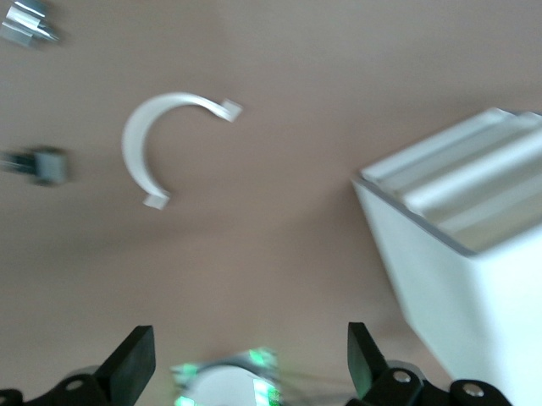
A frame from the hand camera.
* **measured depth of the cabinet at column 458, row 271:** 328 mm
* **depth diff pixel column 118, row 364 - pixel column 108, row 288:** -436 mm
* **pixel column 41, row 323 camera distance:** 553 mm
